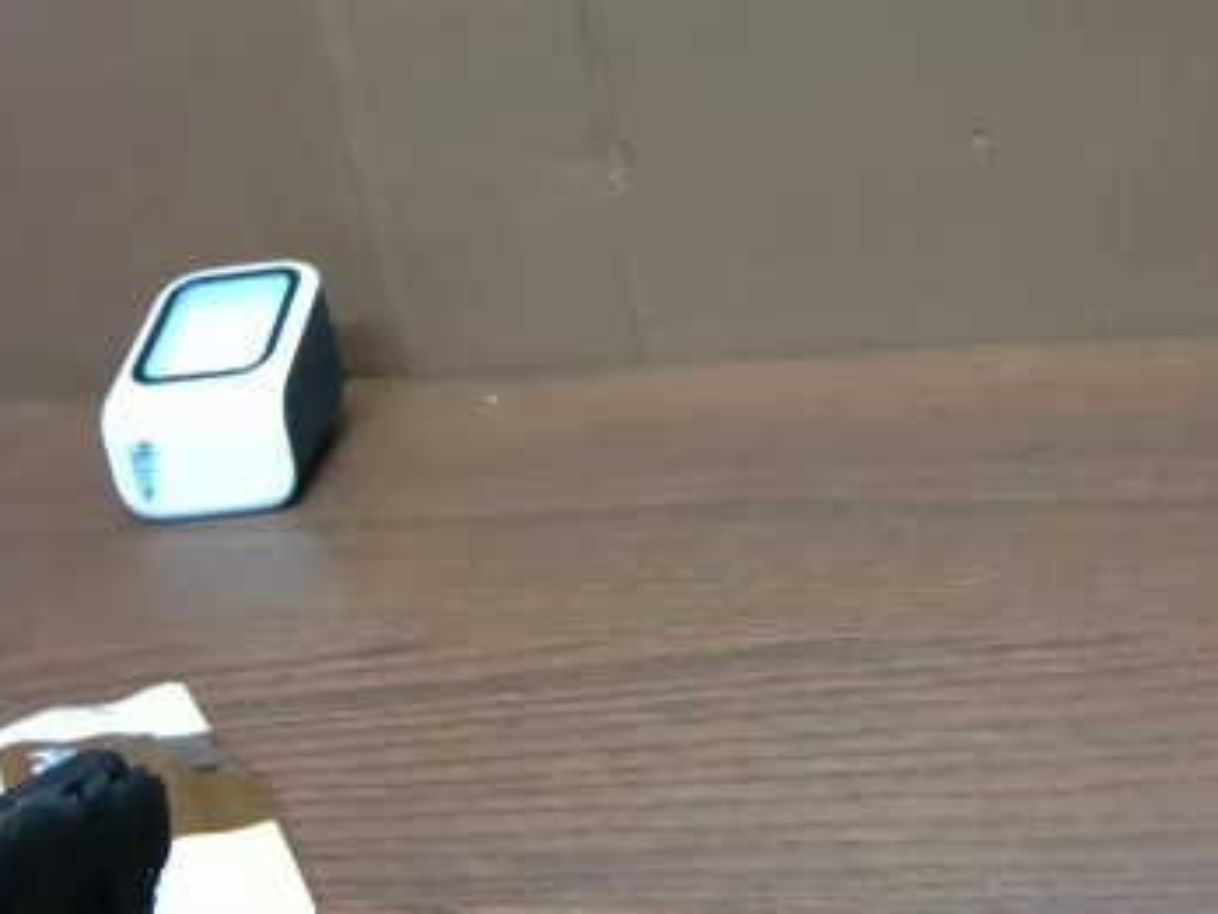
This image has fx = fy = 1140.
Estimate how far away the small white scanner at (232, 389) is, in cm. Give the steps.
Actual size ≈ 11.7 cm
Opposite edges: (106, 404), (346, 377)
Size in the image = √((346 − 106)² + (404 − 377)²) = 242 px
Distance from the camera = focal length × actual size / size in the image = 1140 × 11.7 / 242 = 55.1 cm
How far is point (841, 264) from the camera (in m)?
0.615
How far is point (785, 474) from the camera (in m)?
0.520
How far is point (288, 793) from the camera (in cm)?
37.0
